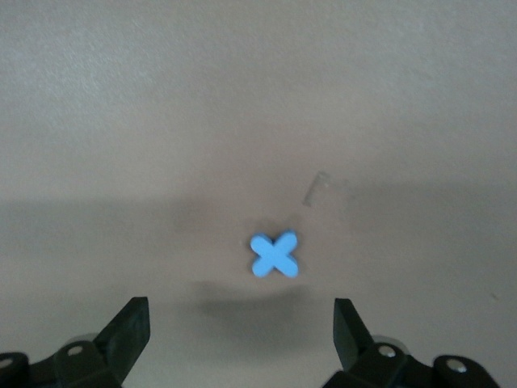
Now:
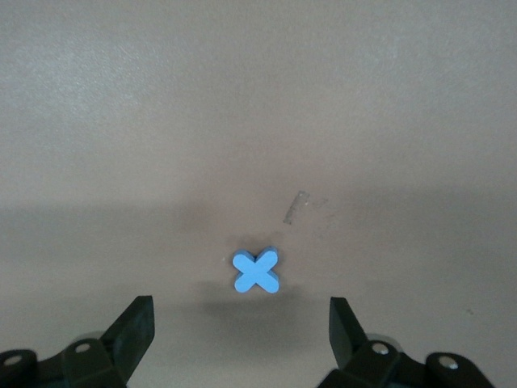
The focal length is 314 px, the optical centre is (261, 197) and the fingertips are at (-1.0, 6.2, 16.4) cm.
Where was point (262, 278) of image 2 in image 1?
[281, 262]
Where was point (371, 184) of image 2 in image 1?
[394, 165]
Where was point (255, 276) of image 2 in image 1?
[274, 260]
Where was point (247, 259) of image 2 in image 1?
[265, 242]
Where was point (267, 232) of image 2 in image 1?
[286, 214]
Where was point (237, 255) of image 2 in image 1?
[255, 238]
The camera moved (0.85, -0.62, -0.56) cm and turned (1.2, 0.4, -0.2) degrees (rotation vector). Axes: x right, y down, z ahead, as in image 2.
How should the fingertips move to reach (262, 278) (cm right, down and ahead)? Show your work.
In image 1: (281, 262)
Lens distortion: small
With the camera's turn undone = (281, 262) rotated by (-1.2, -0.4, 0.2) degrees = (279, 269)
Parallax in x = 279 - 262 = 17 px
Pixels from centre = 279 - 261 = 18 px
Depth = (focal length * move right - pixels from centre * move ahead) / parallax = (314 * 0.85 - 18 * (-0.56)) / 17 = (266.9 - (-10.08)) / 17 = 276.98 / 17 = 16.3 cm
Right of the camera = (x - centre x) * depth / focal length = (262 - 261) * 16.3 / 314 = 0.1 cm
Down from the camera = (y - centre y) * depth / focal length = (278 - 197) * 16.3 / 314 = 4.2 cm
From the fingertips = (right, down, depth) - fingertips = (0.1, 4.2, 16.3) - (-1.0, 6.2, 16.4) = (1.1, -2.0, -0.1) cm
Would the fingertips close on that exact spot? no
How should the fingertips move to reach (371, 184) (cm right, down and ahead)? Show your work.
In image 1: (394, 165)
Lens distortion: small
With the camera's turn undone = (394, 165) rotated by (-1.2, -0.4, 0.2) degrees = (391, 172)
Parallax in x = 391 - 371 = 20 px
Pixels from centre = 391 - 261 = 130 px
Depth = (focal length * move right - pixels from centre * move ahead) / parallax = (314 * 0.85 - 130 * (-0.56)) / 20 = (266.9 - (-72.8)) / 20 = 339.7 / 20 = 17.0 cm
Right of the camera = (x - centre x) * depth / focal length = (371 - 261) * 17.0 / 314 = 6.0 cm
Down from the camera = (y - centre y) * depth / focal length = (184 - 197) * 17.0 / 314 = -0.7 cm
From the fingertips = (right, down, depth) - fingertips = (6.0, -0.7, 17.0) - (-1.0, 6.2, 16.4) = (7.0, -6.9, 0.6) cm
Would the fingertips close on that exact spot? no
